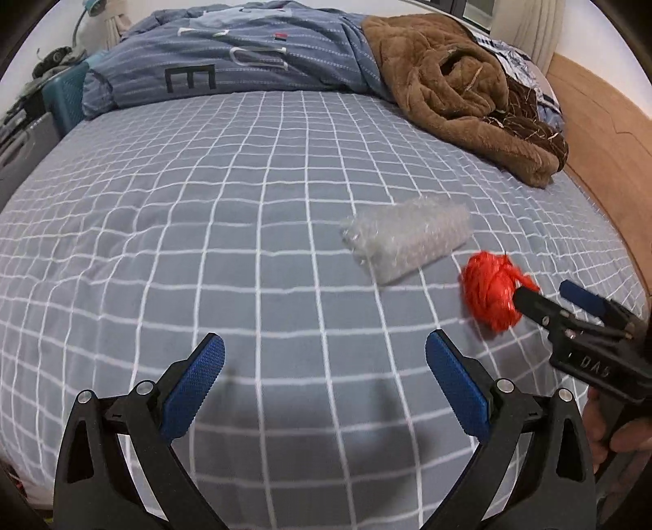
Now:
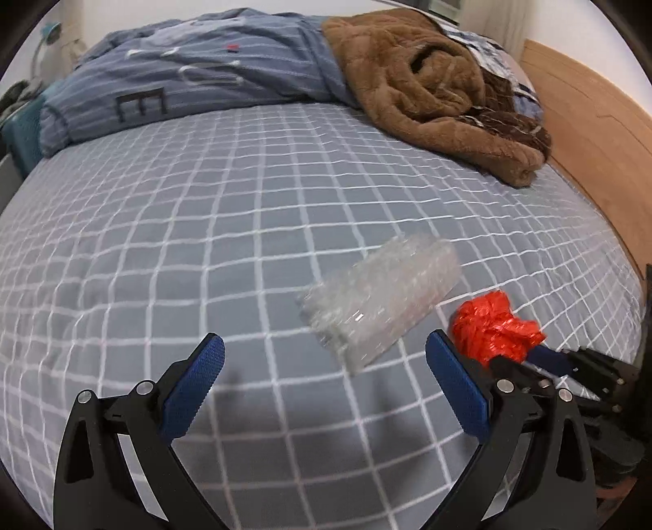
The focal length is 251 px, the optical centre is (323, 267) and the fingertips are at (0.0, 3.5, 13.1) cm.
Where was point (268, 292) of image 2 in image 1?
[314, 222]
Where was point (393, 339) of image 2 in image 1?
[417, 264]
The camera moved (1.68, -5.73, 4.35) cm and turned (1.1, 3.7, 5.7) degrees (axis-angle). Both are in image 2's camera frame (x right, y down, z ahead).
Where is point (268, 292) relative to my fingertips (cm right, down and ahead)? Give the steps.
Match in image 1: (314, 222)
Lens distortion: small
With the camera's turn undone = (314, 222) rotated by (-1.1, -3.7, -5.7) degrees = (294, 229)
Disparity in y = 229 − 292 = -63 px
Pixels from centre = 229 − 267 = -38 px
Depth = (focal length × move down − pixels from centre × move ahead) / disparity = (251 × (-5.73) − (-38) × 4.35) / (-63) = (-1438.23 − (-165.3)) / (-63) = -1272.93 / (-63) = 20.2 cm
Right of the camera ≈ -4.6 cm
Down from the camera ≈ 2.0 cm
From the fingertips = (right, down, depth) − fingertips = (-4.6, 2.0, 20.2) − (0.0, 3.5, 13.1) = (-4.6, -1.5, 7.1) cm
Would the fingertips close on that exact spot? no
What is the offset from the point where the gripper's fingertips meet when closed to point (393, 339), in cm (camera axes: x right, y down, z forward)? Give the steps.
Match in image 1: (417, 264)
Lens distortion: small
With the camera's turn undone = (417, 264) rotated by (-1.1, -3.7, -5.7) degrees = (398, 261)
Disparity in y = 261 − 339 = -78 px
Pixels from centre = 261 − 267 = -6 px
Depth = (focal length × move down − pixels from centre × move ahead) / disparity = (251 × (-5.73) − (-6) × 4.35) / (-78) = (-1438.23 − (-26.1)) / (-78) = -1412.13 / (-78) = 18.1 cm
Right of the camera ≈ 5.3 cm
Down from the camera ≈ 5.5 cm
From the fingertips = (right, down, depth) − fingertips = (5.3, 5.5, 18.1) − (0.0, 3.5, 13.1) = (5.3, 2.0, 5.0) cm
Would the fingertips close on that exact spot? no
